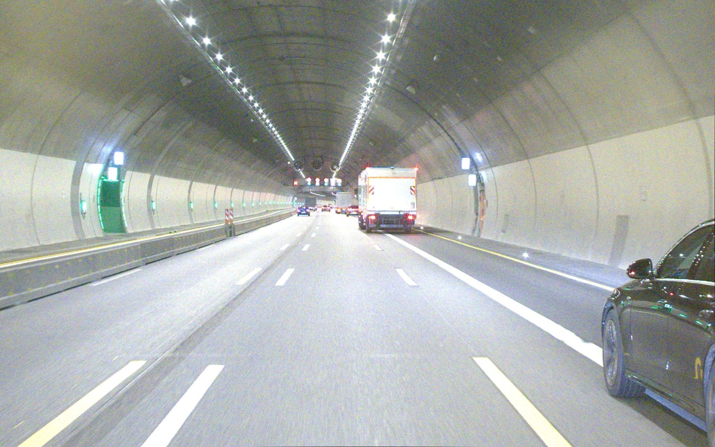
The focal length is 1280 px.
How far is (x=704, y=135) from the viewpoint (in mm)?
23148

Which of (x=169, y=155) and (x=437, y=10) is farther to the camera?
(x=169, y=155)

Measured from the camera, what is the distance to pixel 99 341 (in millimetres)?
13766

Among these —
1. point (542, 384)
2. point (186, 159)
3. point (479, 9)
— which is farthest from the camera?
point (186, 159)

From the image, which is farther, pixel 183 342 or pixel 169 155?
pixel 169 155

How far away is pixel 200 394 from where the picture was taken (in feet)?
32.6

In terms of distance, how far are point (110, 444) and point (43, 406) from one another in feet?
5.53

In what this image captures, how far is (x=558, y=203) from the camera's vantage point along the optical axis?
4050 centimetres

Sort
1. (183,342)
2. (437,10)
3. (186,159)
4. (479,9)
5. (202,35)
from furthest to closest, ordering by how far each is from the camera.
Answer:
(186,159), (202,35), (437,10), (479,9), (183,342)

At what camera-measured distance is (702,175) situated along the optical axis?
2393 cm

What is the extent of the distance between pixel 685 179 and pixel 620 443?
57.9 ft

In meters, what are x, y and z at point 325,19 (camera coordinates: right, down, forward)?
(-1.06, -7.04, 45.27)

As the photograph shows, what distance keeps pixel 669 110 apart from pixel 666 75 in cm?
129

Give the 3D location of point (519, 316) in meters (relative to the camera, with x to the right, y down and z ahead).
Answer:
(2.29, 1.35, 17.83)

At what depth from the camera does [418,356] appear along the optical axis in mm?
12759

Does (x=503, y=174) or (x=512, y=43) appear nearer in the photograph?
(x=512, y=43)

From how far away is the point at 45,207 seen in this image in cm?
4272

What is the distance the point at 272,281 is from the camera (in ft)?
81.4

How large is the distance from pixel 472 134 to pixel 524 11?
1053 inches

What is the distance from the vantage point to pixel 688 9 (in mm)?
20222

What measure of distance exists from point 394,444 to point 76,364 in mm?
4501

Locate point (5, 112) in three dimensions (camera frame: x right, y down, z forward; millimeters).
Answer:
(-9746, -2960, 35589)

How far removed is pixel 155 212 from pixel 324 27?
2268 centimetres
